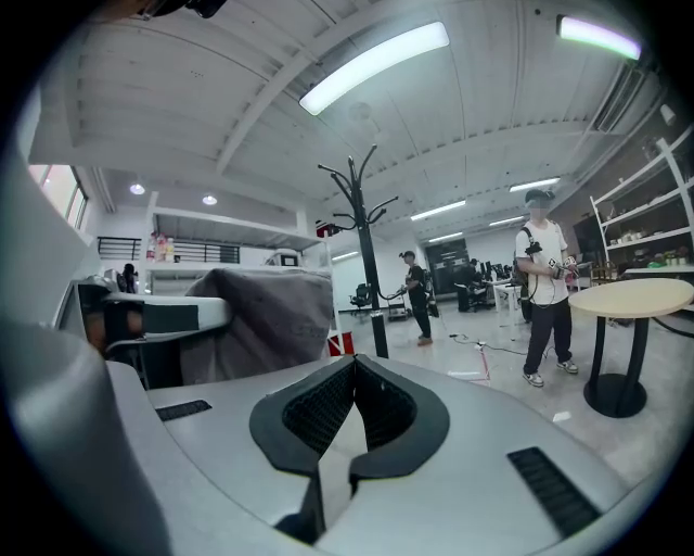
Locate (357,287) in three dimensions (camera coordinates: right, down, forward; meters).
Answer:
(0.095, 0.338, 5.547)

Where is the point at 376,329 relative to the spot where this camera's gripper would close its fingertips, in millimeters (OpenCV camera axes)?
(96, 156, 526)

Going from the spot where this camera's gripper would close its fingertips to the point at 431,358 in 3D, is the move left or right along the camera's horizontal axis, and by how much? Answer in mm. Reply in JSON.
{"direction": "right", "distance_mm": 1090}

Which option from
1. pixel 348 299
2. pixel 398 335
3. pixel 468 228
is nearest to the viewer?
pixel 398 335

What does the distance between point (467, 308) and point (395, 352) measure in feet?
9.428

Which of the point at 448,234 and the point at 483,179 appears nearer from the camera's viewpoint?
the point at 483,179

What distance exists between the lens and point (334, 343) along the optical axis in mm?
2142

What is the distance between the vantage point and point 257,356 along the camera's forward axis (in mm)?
133

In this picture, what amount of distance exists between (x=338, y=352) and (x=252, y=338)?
85.60 inches

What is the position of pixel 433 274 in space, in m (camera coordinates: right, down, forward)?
(2.519, -0.102, 4.924)

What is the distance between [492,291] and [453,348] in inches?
106.20

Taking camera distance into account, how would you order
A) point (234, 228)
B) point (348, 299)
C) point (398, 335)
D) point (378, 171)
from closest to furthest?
point (234, 228)
point (378, 171)
point (398, 335)
point (348, 299)

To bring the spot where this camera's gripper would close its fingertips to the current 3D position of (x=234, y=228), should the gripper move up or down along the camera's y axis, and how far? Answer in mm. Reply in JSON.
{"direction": "up", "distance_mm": 517}

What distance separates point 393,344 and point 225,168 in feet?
12.481

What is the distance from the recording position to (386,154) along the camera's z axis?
193.0 centimetres

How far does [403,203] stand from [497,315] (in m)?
3.293

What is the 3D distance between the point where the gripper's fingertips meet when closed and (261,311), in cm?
8.6

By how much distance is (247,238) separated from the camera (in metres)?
1.611

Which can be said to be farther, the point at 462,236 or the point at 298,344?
the point at 462,236

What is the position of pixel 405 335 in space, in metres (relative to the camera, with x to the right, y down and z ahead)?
(1.082, 1.237, 3.307)

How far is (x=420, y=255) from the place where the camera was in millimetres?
4752

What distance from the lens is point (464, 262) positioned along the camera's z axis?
14.704 ft

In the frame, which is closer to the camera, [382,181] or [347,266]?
[382,181]

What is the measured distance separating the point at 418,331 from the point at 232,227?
143.68 inches

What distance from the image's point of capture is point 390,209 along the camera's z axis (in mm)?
3570

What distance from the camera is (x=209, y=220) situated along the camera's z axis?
1.058 meters

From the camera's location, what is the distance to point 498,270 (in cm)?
308.8
